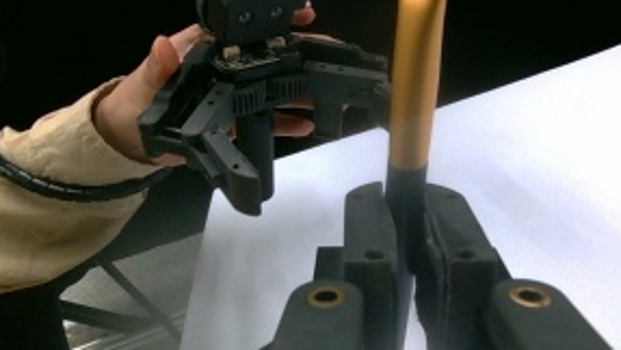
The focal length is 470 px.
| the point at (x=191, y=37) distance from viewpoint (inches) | 11.4 |
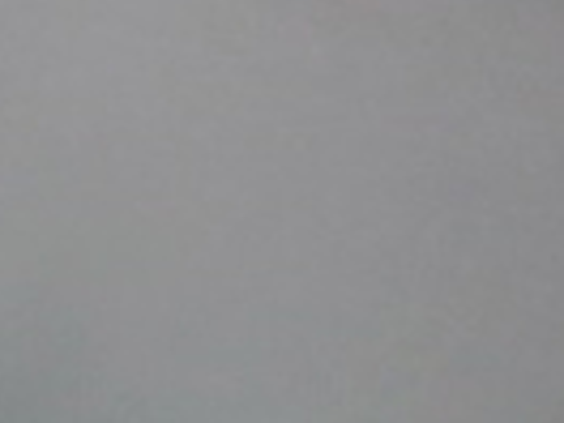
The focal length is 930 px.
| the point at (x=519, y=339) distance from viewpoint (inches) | 10.7 |
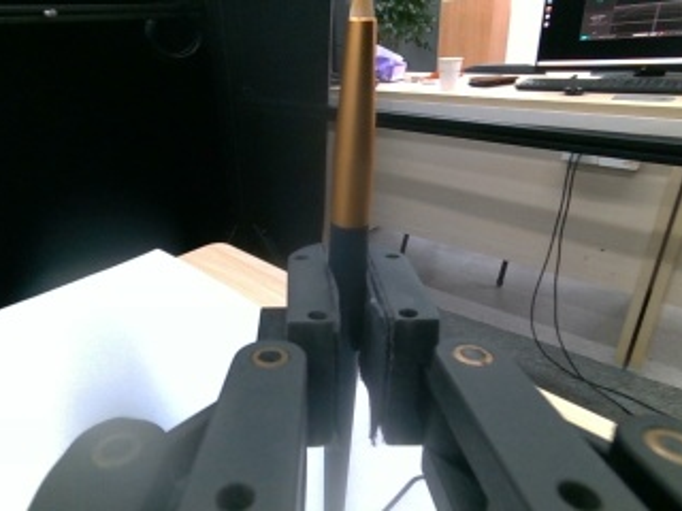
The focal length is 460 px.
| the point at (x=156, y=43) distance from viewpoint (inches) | 52.5 |
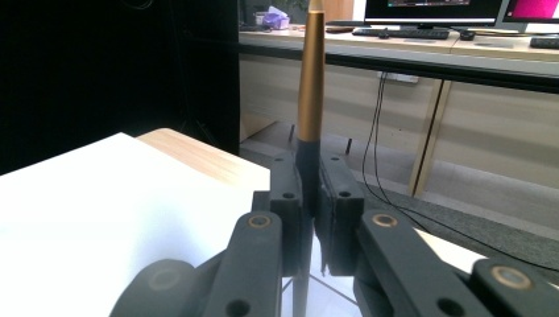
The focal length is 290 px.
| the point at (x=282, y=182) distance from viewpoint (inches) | 3.4 |
